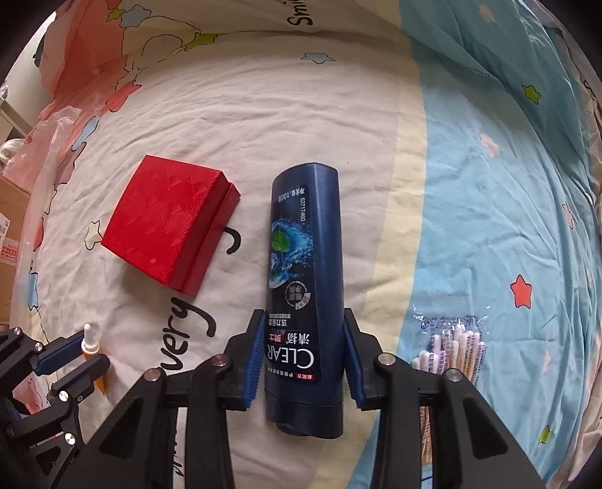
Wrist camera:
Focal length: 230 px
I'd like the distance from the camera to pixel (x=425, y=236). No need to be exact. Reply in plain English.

Pixel (x=425, y=236) sits 13 cm from the camera.

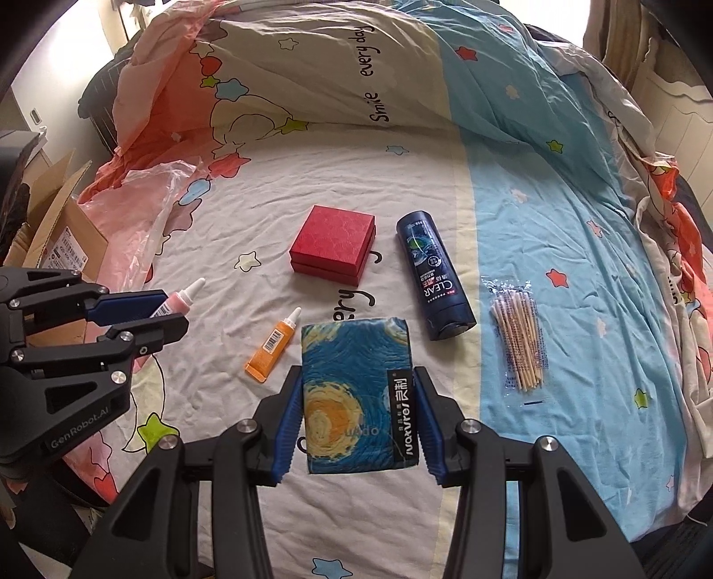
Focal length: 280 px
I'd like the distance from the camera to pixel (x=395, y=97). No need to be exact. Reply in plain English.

Pixel (x=395, y=97) sits 35 cm from the camera.

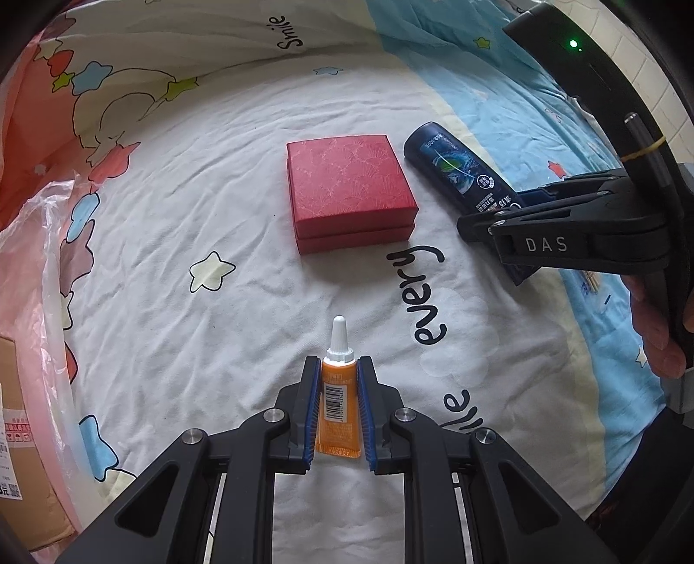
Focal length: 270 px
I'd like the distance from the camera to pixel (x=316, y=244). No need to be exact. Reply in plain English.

Pixel (x=316, y=244) sits 15 cm from the camera.

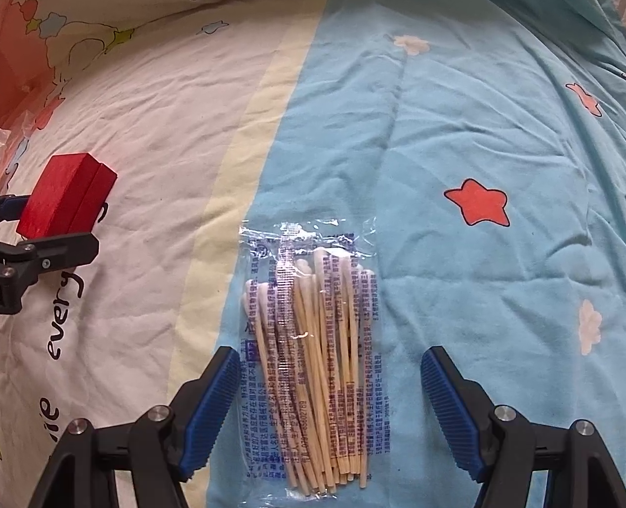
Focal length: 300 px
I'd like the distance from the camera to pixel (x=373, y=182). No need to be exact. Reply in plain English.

Pixel (x=373, y=182) sits 14 cm from the camera.

